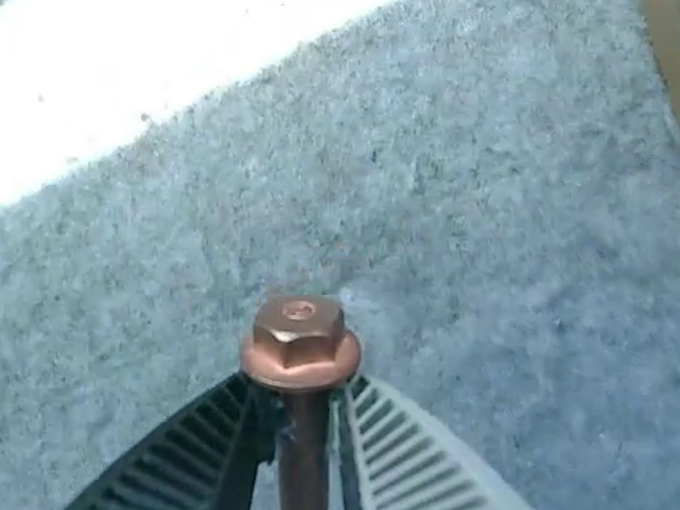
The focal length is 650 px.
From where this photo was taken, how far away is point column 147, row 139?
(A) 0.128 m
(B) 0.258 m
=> B
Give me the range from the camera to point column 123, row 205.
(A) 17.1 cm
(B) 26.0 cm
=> B
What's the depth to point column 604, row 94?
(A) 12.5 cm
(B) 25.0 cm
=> B
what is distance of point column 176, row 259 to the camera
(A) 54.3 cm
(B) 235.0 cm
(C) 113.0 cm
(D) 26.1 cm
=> D
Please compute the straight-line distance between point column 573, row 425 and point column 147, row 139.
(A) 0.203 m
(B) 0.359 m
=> A
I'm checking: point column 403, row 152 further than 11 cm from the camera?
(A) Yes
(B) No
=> A
